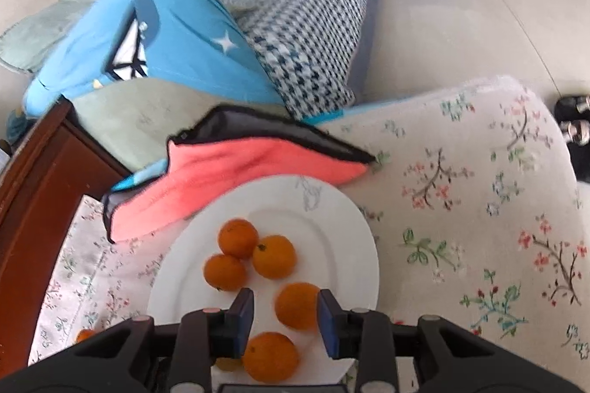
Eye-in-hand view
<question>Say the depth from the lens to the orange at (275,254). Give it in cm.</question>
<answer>About 21.8 centimeters.</answer>
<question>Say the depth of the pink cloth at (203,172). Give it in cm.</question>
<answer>About 31.9 centimeters.</answer>
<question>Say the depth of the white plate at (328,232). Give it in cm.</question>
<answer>About 22.5 centimeters.</answer>
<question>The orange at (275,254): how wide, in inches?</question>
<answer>About 1.2 inches.</answer>
